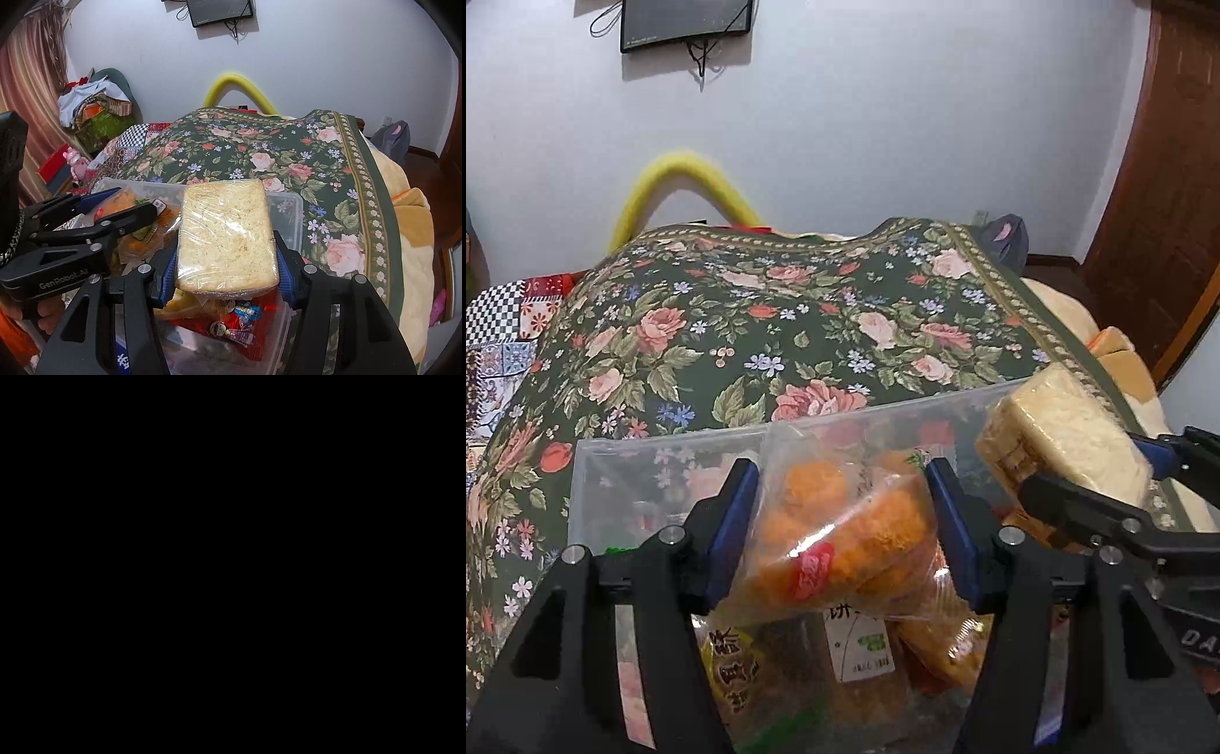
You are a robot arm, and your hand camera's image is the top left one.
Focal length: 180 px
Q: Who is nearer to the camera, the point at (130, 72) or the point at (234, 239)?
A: The point at (234, 239).
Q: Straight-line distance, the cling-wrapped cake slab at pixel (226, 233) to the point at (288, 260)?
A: Around 3.7cm.
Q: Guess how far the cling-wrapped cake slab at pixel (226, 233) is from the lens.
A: Around 9.8cm.
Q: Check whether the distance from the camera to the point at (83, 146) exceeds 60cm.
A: Yes.
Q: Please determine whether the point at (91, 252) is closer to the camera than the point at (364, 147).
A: Yes.
